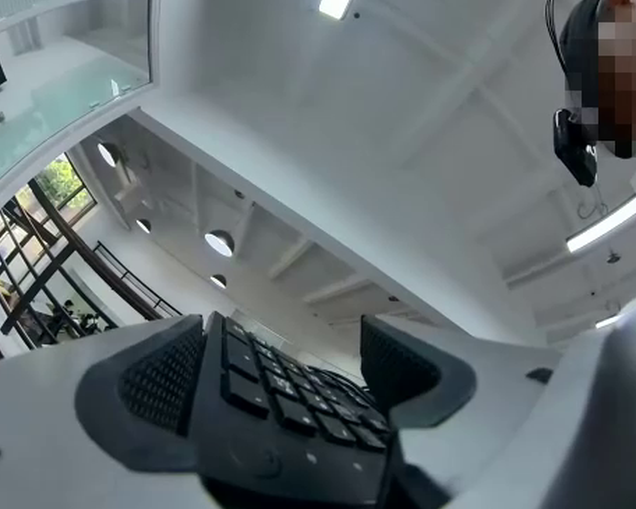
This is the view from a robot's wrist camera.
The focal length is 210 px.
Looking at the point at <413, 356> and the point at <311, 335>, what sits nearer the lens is the point at <413, 356>.
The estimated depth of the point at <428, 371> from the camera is 0.066 m.
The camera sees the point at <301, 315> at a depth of 3.434 m.
